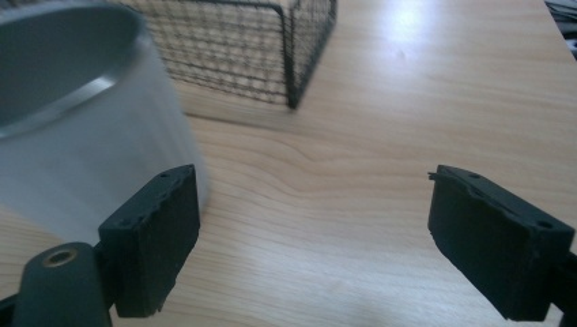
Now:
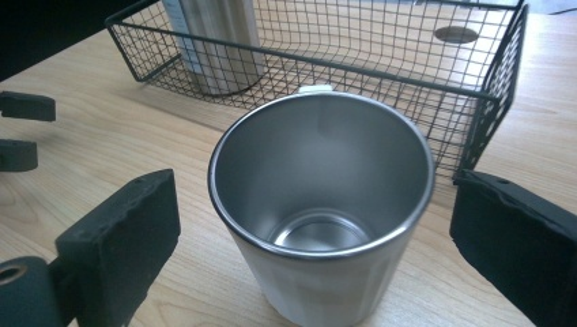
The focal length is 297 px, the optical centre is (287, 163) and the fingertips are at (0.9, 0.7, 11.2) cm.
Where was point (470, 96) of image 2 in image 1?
[256, 6]
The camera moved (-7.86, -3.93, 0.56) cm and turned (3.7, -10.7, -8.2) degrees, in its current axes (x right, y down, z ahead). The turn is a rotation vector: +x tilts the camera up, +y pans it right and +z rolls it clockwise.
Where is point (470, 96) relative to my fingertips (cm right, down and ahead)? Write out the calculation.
Match in image 1: (256, 6)
Lens distortion: small
Without the rotation = (256, 6) rotated by (-3.7, 10.7, 8.2) degrees = (332, 30)
Shift in x = 332 − 470 = -138 px
Pixels from centre = 332 − 287 = 45 px
Depth = (focal length × move right − pixels from centre × move ahead) ÷ shift = (297 × (-7.86) − 45 × 0.56) ÷ (-138) = (-2334.42 − 25.2) ÷ (-138) = -2359.62 ÷ (-138) = 17.1 cm
Right of the camera = (x − centre x) × depth ÷ focal length = (470 − 287) × 17.1 ÷ 297 = 10.5 cm
Down from the camera = (y − centre y) × depth ÷ focal length = (96 − 163) × 17.1 ÷ 297 = -3.9 cm
Offset = (right, down, depth) − fingertips = (10.5, -3.9, 17.1) − (0.9, 0.7, 11.2) = (9.6, -4.6, 5.9) cm
Between the fingers? no
